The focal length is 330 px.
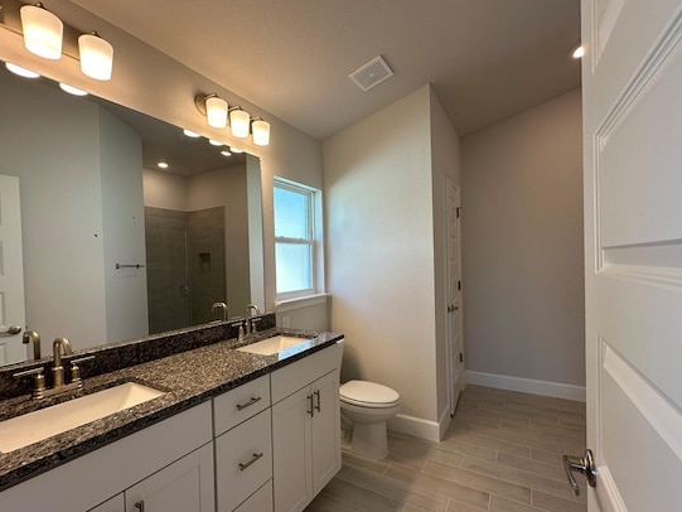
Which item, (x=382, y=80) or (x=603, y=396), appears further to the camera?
(x=382, y=80)

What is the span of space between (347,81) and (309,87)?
0.83 feet

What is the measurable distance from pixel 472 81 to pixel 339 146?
43.5 inches

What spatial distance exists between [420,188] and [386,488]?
1977 mm

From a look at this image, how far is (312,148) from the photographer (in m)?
2.81

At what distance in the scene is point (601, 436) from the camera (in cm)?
62

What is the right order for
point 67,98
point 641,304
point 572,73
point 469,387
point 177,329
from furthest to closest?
point 469,387, point 572,73, point 177,329, point 67,98, point 641,304

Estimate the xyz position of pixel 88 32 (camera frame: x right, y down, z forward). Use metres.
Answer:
(-1.06, -0.94, 1.38)

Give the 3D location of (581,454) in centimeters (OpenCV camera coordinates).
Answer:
(167, 138, 225)

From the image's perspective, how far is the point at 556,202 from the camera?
3.05 metres

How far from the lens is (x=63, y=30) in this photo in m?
1.31

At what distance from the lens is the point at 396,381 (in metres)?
2.56

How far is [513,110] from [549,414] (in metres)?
2.71

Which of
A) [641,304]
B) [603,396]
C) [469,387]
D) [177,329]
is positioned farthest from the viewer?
[469,387]

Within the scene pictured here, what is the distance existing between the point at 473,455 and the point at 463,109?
273cm

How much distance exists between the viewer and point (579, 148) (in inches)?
116

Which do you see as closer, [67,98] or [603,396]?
[603,396]

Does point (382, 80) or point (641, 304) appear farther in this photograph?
point (382, 80)

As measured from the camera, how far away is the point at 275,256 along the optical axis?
240cm

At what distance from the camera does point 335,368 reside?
1.93m

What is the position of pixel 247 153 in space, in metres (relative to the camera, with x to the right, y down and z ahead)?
(-0.62, -0.68, 2.17)

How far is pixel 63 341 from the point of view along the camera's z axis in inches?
45.5

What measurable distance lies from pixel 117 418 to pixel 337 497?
144 cm
